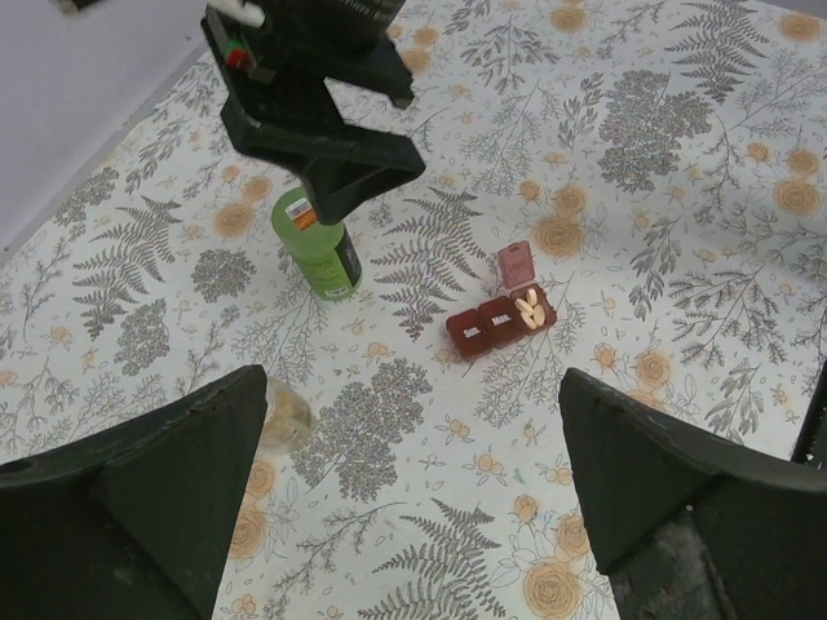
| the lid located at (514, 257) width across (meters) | 0.029 |
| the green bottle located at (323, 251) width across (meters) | 0.047 |
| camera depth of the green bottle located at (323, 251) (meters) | 0.377 |
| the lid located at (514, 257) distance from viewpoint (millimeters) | 407 |
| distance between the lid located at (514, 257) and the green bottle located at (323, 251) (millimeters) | 152 |
